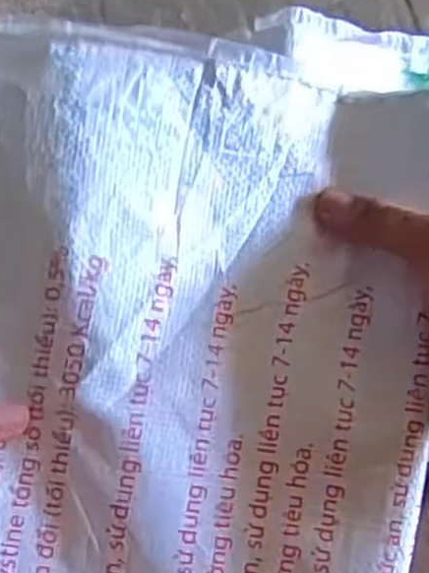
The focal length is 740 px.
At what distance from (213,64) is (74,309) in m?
0.136

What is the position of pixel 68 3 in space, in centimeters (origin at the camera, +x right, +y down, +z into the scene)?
(-12.7, -23.4, 68.5)

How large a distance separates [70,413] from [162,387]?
4.6cm

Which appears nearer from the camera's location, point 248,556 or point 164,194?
point 248,556

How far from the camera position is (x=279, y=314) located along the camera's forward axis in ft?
1.222

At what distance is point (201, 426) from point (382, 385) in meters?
0.091

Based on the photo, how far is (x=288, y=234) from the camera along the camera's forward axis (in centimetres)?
38.6

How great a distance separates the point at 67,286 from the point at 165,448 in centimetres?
9.0

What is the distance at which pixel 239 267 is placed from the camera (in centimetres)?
37.7

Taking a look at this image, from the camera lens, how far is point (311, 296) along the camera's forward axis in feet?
1.243

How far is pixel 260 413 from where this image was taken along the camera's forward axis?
357 millimetres

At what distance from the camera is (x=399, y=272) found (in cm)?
38.3

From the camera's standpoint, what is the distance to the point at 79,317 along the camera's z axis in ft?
1.148

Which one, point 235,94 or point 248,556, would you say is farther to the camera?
point 235,94

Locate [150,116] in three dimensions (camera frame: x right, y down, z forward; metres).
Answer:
(-0.032, -0.078, 0.378)

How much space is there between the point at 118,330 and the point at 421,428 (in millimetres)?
153

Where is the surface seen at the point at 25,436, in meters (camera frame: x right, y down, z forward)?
(-0.092, 0.072, 0.348)

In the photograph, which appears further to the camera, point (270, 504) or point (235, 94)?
point (235, 94)

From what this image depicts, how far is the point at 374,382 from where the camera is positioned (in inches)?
14.37

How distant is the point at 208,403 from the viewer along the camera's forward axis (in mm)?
353

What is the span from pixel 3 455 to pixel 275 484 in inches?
5.25
